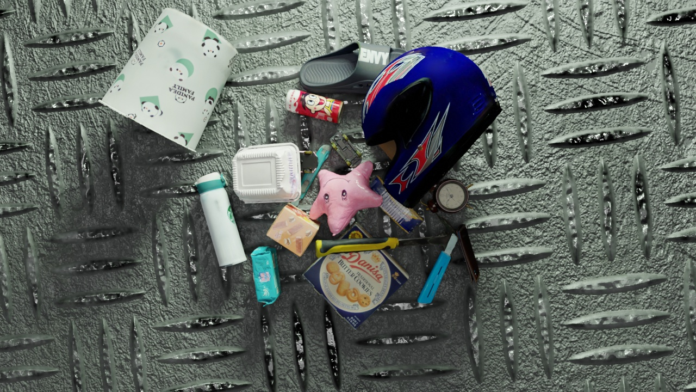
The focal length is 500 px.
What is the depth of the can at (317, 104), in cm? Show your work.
Edge pixels: (285, 98), (341, 112)
Actual span across the line of sight ≈ 13.5 cm
Apparent span = √((341 − 285)² + (112 − 98)²) = 58 px
Depth = focal length × actual span ÷ apparent span = 500 × 13.5 ÷ 58 = 116.4 cm
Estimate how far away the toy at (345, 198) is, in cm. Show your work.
Edge pixels: (370, 161), (333, 235)
Actual span across the line of sight ≈ 18.7 cm
Apparent span = √((370 − 333)² + (235 − 161)²) = 83 px
Depth = focal length × actual span ÷ apparent span = 500 × 18.7 ÷ 83 = 112.7 cm
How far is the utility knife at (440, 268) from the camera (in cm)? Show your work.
Edge pixels: (456, 236), (422, 304)
Actual span across the line of sight ≈ 17.5 cm
Apparent span = √((456 − 422)² + (304 − 236)²) = 76 px
Depth = focal length × actual span ÷ apparent span = 500 × 17.5 ÷ 76 = 115.1 cm
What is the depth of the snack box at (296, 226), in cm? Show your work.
Edge pixels: (276, 218), (311, 241)
Actual span across the line of sight ≈ 9.8 cm
Apparent span = √((311 − 276)² + (241 − 218)²) = 42 px
Depth = focal length × actual span ÷ apparent span = 500 × 9.8 ÷ 42 = 116.7 cm
